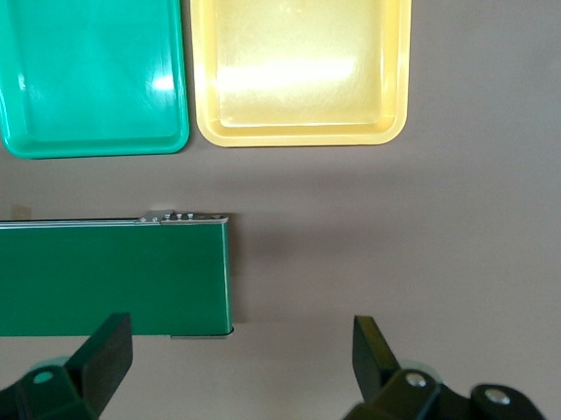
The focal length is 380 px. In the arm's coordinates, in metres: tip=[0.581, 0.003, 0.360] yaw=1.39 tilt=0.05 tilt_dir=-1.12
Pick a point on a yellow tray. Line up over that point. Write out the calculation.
Yellow tray: at (301, 32)
Where the gripper would land: (271, 192)
Error right in the picture ≈ 0.042 m
Error up in the picture ≈ 0.209 m
Picture right, in the arm's axes = (cos(yaw), sin(yaw)) = (cos(1.39), sin(1.39)) = (0.180, 0.984)
Picture up, in the arm's axes = (-sin(yaw), cos(yaw)) = (-0.984, 0.180)
Move = error right * picture right + error up * picture up = 0.042 * (0.180, 0.984) + 0.209 * (-0.984, 0.180) = (-0.198, 0.079) m
New position = tip + move = (0.581, 0.003) + (-0.198, 0.079) = (0.383, 0.082) m
Distance to move = sqrt((-0.198)^2 + 0.079^2) = 0.213 m
Lined up already (within 0.02 m)? 0.213 >= 0.02, so no
